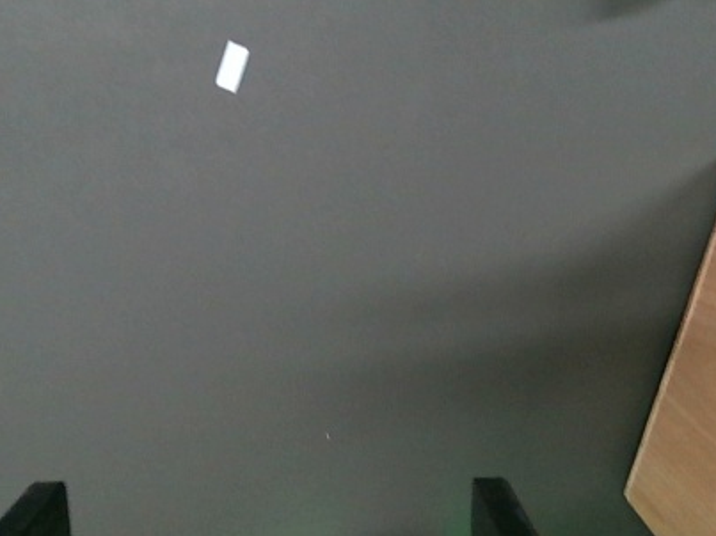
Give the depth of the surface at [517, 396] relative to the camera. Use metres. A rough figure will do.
0.68 m
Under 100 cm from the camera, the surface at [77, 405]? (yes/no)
yes
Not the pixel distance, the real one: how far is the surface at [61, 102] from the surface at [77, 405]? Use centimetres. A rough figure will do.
29 cm
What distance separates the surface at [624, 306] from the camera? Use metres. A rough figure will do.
0.66 m
